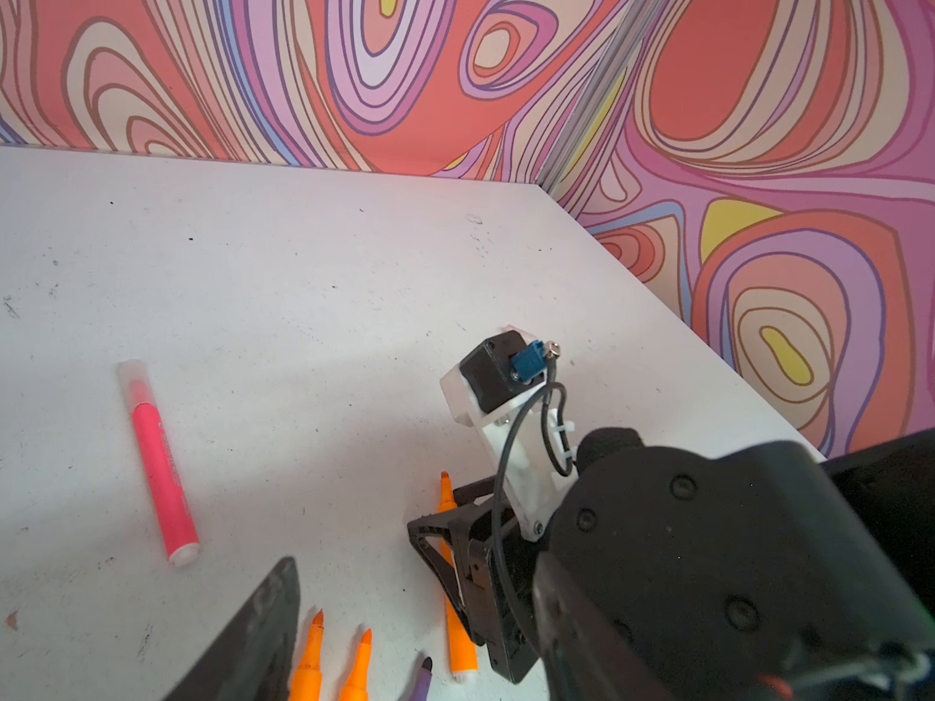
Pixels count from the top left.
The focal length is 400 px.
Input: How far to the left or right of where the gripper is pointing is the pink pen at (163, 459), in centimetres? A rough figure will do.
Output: 16 centimetres to the left
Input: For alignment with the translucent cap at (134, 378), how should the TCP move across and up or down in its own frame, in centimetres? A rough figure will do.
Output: 19 centimetres to the left, 5 centimetres down
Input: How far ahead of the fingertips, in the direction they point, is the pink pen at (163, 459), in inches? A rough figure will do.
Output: approximately 5 inches
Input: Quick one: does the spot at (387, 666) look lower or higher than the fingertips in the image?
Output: lower
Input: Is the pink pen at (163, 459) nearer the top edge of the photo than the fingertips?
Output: yes
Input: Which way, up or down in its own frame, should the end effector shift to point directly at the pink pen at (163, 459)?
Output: down
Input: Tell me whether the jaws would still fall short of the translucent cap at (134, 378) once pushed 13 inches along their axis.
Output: no
